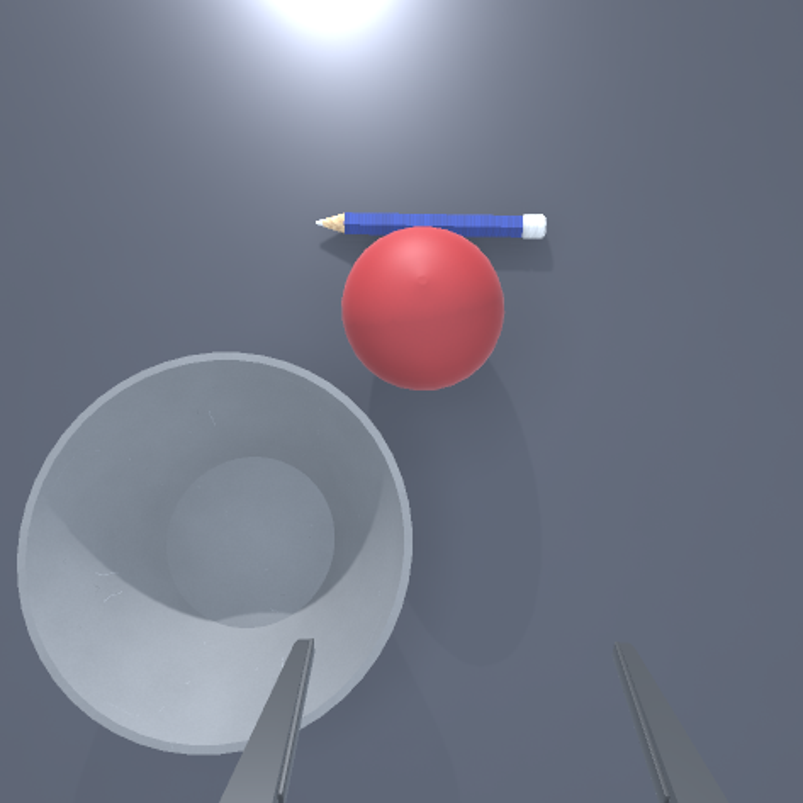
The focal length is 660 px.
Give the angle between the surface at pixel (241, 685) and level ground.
approx. 56 deg

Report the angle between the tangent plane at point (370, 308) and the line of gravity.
approx. 50 deg

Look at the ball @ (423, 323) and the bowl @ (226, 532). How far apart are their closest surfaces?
approx. 1.6 cm

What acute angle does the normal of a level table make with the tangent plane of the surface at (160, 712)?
approx. 33 deg

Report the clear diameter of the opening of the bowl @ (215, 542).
approx. 11.5 cm

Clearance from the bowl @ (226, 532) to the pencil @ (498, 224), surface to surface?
approx. 7.5 cm

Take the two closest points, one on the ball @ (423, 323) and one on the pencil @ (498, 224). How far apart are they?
approx. 1.7 cm

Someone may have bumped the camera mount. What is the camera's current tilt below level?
approx. 79 deg

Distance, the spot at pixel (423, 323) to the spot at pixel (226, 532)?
approx. 10.8 cm

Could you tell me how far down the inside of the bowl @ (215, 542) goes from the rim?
approx. 4.1 cm

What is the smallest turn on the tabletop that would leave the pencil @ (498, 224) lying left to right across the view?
approx. 1 deg

